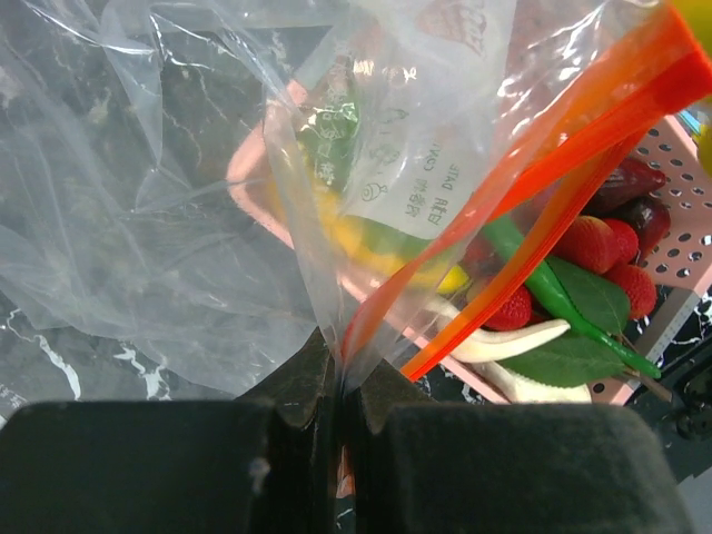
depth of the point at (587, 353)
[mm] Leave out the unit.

276

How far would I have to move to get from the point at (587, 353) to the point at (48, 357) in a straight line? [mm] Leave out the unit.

345

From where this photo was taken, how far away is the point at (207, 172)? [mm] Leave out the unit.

280

